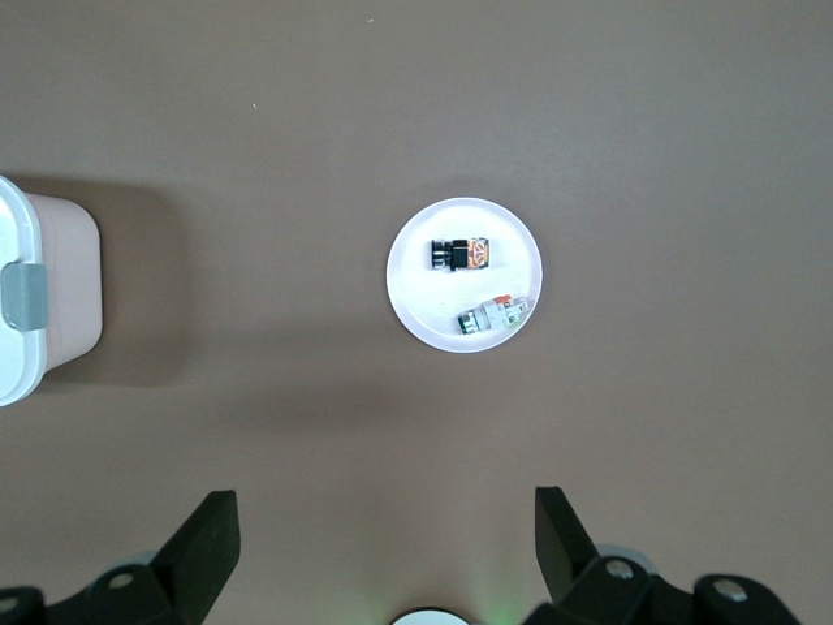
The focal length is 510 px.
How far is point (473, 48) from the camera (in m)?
0.572
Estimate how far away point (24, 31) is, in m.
0.588
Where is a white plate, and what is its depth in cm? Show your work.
Pixel: (430, 298)
Opposite edges: (387, 275), (542, 275)
Apparent size = 542 - 387 = 155 px
Real size ≈ 18.4 cm
Depth = focal length · real size / apparent size = 510 · 18.4 / 155 = 60.5 cm
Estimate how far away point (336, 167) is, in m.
0.599
